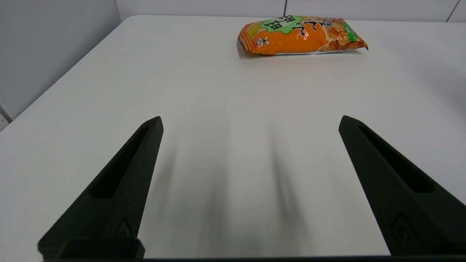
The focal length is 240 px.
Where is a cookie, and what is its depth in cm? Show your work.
Position in the image: (300, 34)
Edges: (238, 37), (354, 31)
Apparent span = √((354 - 238)² + (37 - 31)²) = 116 px
Physical span ≈ 20.7 cm
Distance = focal length × physical span / apparent span = 240 × 20.7 / 116 = 42.8 cm
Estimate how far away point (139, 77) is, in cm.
35.6
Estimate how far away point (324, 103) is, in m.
0.31
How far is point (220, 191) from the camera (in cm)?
20.7
